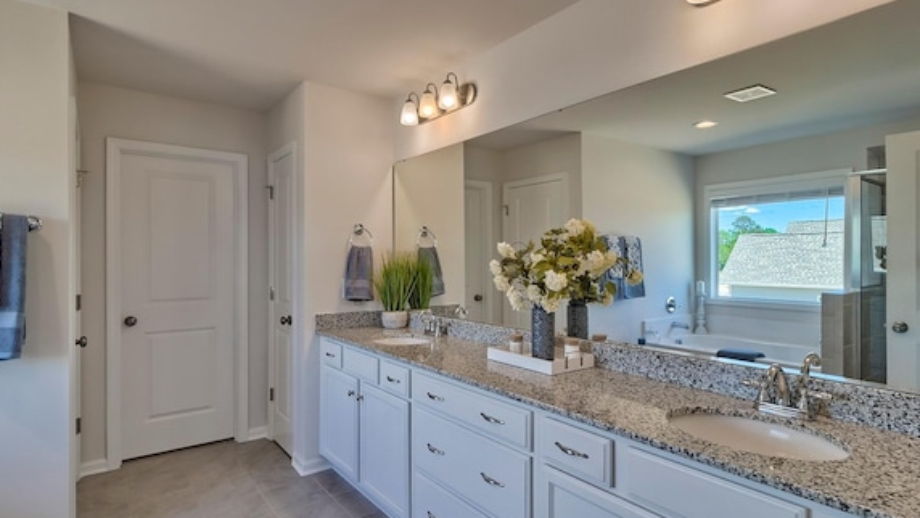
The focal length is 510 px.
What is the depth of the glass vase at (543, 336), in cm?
201.0
